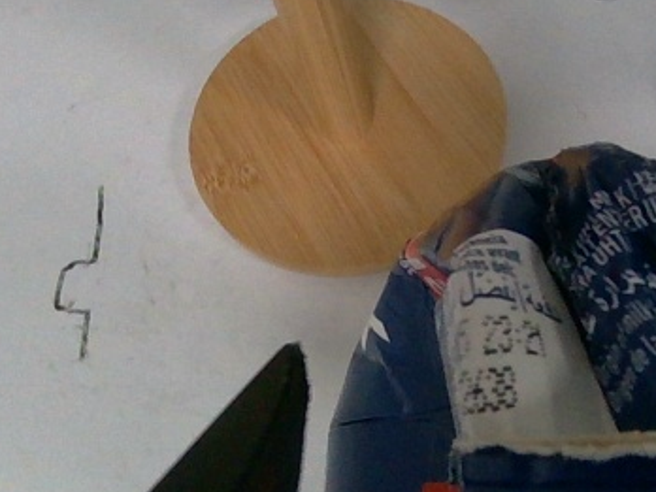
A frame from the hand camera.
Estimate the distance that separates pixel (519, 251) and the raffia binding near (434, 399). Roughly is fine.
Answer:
I'd need a view that shows the raffia binding, and this one doesn't.
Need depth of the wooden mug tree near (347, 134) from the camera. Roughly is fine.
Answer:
Close to 284 millimetres.
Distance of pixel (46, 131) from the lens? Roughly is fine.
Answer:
338 millimetres from the camera.
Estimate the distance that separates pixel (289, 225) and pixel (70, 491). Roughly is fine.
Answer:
Estimated: 117 millimetres.
